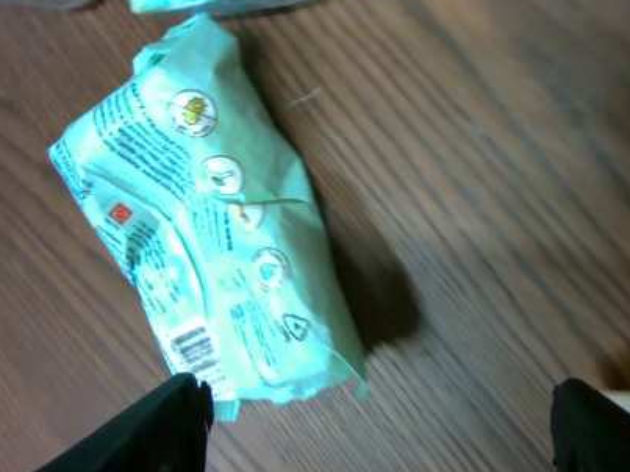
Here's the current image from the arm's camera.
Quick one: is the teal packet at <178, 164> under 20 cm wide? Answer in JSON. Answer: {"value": true}
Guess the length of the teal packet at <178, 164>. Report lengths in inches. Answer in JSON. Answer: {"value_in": 4.1}
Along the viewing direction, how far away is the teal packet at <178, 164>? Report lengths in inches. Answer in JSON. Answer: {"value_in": 5.8}
